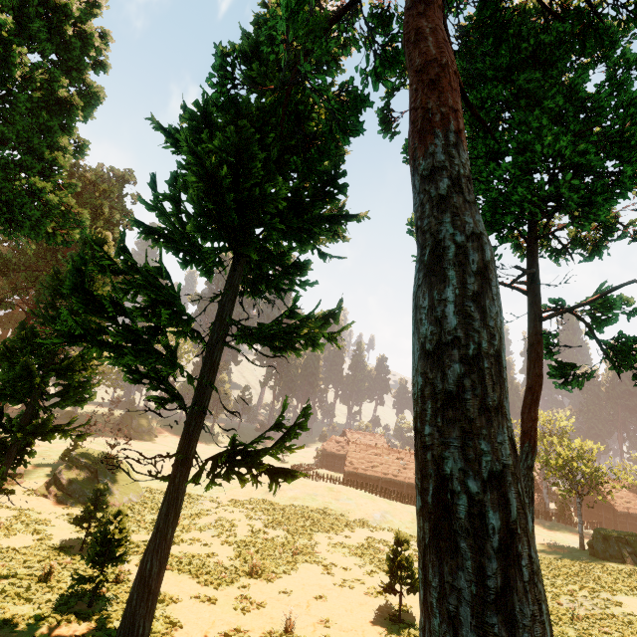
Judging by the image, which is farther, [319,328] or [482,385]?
[319,328]

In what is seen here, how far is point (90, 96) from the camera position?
13.8 m

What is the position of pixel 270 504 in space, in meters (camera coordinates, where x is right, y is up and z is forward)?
(-5.07, -19.51, 33.47)

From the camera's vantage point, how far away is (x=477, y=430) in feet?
9.01

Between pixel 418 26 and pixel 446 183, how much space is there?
4201 millimetres

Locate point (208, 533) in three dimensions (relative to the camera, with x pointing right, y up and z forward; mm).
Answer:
(-8136, -15942, 23562)

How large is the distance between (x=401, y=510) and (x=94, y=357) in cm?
3766

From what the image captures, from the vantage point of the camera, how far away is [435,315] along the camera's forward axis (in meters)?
3.31

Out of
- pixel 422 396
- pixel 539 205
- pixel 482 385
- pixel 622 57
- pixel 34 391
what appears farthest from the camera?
pixel 34 391

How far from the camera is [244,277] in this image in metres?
14.3

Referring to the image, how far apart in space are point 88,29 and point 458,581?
18.1 meters

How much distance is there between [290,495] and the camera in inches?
1438

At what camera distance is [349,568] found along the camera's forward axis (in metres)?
20.6

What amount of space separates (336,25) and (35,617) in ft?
77.8

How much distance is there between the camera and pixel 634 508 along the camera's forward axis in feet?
172

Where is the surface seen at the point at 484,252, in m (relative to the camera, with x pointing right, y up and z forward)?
(1.86, 0.74, 3.57)

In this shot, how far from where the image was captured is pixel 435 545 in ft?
8.80

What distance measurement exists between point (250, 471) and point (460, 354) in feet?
28.8

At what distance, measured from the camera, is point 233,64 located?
10.0m

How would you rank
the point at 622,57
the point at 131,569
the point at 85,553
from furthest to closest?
1. the point at 85,553
2. the point at 131,569
3. the point at 622,57

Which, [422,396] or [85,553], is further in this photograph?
[85,553]

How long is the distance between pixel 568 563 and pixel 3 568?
3702 cm

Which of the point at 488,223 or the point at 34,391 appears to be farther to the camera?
the point at 34,391
